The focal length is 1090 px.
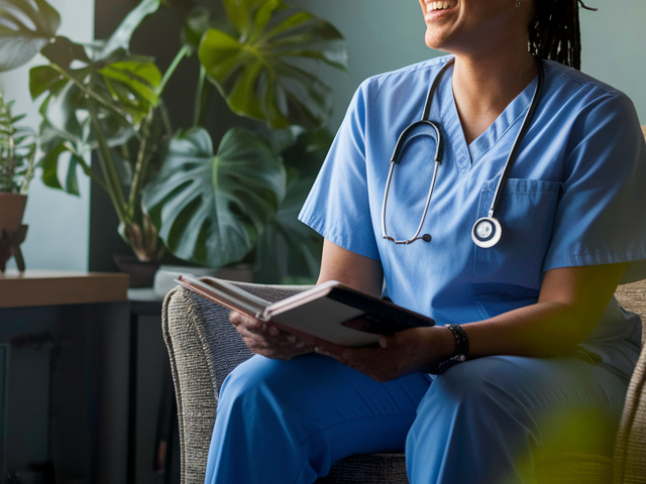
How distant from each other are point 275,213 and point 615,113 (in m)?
0.90

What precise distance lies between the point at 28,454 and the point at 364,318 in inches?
52.0

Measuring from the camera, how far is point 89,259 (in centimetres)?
236

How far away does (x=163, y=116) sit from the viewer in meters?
2.42

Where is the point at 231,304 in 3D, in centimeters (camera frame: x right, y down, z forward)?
(-10, 7, 125)

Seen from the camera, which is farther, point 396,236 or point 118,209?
point 118,209

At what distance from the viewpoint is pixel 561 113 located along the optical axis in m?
1.44

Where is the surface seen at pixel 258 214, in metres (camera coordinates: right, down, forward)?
(-0.13, -0.06, 2.16)

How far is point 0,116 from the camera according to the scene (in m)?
2.14

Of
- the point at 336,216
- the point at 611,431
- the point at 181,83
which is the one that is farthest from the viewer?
the point at 181,83

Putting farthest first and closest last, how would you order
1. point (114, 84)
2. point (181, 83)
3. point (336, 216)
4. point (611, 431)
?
point (181, 83) > point (114, 84) > point (336, 216) > point (611, 431)

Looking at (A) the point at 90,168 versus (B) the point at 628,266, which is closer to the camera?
(B) the point at 628,266

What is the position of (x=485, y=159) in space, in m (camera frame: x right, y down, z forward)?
(0.22, -0.11, 1.45)

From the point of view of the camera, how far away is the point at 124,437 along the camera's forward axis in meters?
2.34

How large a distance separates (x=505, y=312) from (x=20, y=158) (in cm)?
115

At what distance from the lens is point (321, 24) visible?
2.28 m

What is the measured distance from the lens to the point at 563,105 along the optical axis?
1.45 metres

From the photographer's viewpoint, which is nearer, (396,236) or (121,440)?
(396,236)

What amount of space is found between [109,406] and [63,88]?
27.0 inches

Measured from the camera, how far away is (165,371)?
2.32 metres

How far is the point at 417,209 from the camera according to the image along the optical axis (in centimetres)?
147

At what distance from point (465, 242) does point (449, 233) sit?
0.03m

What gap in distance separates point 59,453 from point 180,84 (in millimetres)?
885
